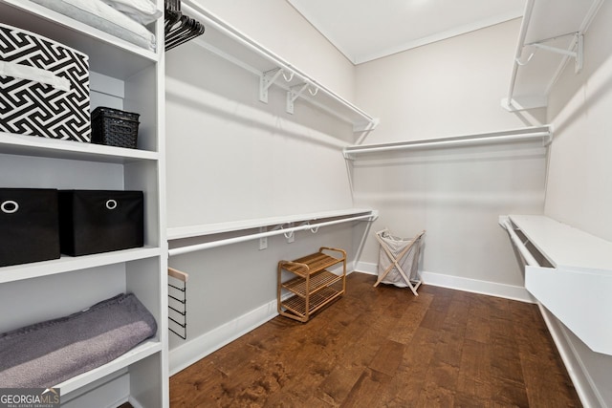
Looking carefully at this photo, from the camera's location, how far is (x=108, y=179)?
1136mm

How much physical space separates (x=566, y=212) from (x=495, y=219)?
83 centimetres

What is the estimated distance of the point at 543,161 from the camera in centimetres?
227

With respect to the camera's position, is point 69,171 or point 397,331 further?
point 397,331

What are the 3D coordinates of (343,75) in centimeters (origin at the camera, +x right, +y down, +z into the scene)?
(43, -147, 300)

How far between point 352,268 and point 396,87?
7.11 ft

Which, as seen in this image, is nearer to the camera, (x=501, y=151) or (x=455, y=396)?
(x=455, y=396)

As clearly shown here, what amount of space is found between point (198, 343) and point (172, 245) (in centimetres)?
62

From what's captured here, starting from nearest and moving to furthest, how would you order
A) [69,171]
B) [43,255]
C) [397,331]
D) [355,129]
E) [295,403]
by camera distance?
[43,255]
[69,171]
[295,403]
[397,331]
[355,129]

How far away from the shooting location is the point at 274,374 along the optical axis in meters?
1.40

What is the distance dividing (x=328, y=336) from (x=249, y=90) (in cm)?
178

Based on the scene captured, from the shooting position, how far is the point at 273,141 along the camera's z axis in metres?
2.04

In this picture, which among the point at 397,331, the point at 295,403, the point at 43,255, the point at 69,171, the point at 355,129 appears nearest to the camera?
the point at 43,255

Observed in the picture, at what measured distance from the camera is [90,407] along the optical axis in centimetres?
111

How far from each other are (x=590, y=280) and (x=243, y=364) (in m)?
1.54

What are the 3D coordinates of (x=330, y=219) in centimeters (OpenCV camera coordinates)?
(26, 16, 278)

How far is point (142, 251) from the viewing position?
0.98 meters

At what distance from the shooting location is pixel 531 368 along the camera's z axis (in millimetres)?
1468

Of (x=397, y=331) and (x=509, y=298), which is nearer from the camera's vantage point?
(x=397, y=331)

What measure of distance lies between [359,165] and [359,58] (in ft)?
4.20

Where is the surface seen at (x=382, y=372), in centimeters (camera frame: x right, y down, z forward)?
(42, 92, 144)

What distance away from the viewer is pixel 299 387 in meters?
1.32

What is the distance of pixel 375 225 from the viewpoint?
3111 millimetres
